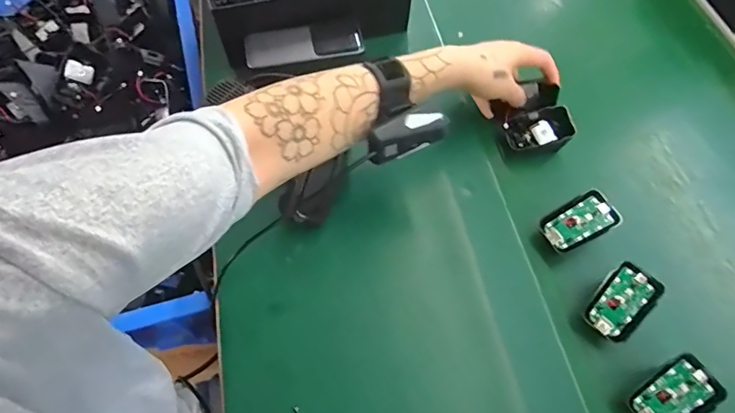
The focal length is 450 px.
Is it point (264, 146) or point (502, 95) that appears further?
point (502, 95)

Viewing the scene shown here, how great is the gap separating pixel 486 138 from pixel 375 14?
0.20m

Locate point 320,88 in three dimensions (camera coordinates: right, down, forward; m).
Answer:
(-0.036, -0.090, 0.345)

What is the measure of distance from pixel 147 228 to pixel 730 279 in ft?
1.74

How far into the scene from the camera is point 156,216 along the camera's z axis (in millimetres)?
236

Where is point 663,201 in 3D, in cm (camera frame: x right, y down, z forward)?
(32.4, -0.5, 49.3)

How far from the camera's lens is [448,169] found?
1.787ft

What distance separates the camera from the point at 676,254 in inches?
18.33

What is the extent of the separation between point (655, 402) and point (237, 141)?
0.39 m

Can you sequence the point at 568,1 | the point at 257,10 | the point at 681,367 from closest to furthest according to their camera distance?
1. the point at 681,367
2. the point at 257,10
3. the point at 568,1

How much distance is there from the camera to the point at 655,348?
408 millimetres

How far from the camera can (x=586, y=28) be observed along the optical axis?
1.27 m

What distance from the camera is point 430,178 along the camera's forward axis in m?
0.55

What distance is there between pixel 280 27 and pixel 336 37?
0.07 meters

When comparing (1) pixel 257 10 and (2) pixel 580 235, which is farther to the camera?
(1) pixel 257 10

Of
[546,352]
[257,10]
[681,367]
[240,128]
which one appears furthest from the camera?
[257,10]

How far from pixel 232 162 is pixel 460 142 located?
325 mm

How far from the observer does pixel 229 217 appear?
0.971ft

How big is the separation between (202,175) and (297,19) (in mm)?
311

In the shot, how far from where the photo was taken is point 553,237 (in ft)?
1.44

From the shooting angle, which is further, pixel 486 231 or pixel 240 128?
pixel 486 231

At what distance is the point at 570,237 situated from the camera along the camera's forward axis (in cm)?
44.0

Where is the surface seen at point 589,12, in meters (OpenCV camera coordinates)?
(0.632, -0.552, 1.282)
